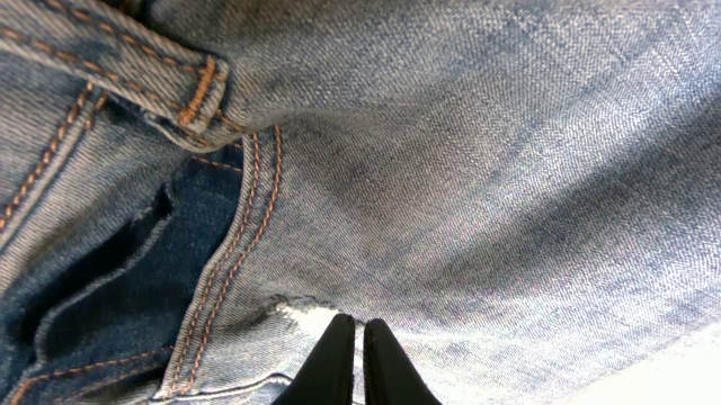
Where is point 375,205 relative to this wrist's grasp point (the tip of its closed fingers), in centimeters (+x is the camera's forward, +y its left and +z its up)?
(2.0, -0.5, 3.3)

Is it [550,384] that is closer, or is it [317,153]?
[317,153]

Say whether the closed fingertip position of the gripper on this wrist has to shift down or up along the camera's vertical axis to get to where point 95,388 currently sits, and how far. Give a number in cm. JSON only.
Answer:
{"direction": "down", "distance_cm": 3.4}

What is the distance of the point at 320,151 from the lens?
10.6 cm

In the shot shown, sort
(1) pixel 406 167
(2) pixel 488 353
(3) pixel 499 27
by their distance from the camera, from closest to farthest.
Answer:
(3) pixel 499 27 → (1) pixel 406 167 → (2) pixel 488 353

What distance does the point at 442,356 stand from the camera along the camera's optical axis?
0.152 metres

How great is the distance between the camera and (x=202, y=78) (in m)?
0.085

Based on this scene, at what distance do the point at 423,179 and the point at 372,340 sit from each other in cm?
5.3

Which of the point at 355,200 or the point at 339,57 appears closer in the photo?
the point at 339,57

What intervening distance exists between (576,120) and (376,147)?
0.193 feet

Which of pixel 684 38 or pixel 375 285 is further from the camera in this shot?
pixel 375 285

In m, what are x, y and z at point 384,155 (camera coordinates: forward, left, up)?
(0.109, -0.007, 0.014)

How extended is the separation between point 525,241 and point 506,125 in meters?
0.045

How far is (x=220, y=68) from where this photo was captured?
0.086 metres

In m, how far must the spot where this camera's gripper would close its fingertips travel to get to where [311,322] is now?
0.048

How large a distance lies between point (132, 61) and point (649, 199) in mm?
156

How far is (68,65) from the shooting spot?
0.077 meters

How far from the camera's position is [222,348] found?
139 millimetres

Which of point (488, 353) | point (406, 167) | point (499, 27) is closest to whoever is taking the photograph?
point (499, 27)

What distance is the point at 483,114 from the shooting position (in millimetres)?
102

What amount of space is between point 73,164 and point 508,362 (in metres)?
0.171

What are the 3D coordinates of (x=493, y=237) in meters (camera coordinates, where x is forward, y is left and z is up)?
(0.125, -0.045, -0.012)

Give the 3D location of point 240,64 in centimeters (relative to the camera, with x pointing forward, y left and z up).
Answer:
(8.7, 2.9, 3.3)

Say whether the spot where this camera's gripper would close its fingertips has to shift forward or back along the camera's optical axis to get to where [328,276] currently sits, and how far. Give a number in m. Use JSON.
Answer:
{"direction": "forward", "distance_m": 0.031}

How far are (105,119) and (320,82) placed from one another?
5.3cm

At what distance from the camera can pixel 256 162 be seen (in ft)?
0.341

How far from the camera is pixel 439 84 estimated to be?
0.315 feet
